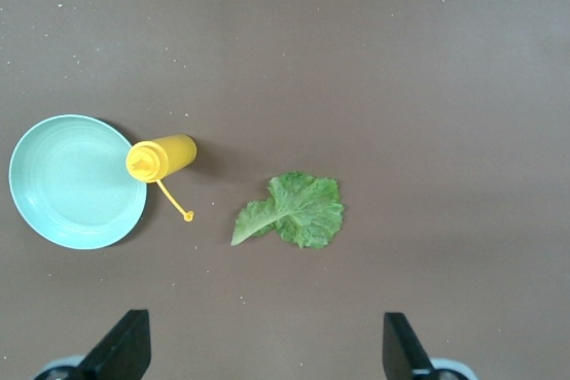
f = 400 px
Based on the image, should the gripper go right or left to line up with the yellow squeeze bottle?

Left

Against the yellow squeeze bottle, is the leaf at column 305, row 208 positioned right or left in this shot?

Right

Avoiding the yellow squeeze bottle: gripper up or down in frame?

Down

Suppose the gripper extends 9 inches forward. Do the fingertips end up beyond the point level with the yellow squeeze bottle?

No

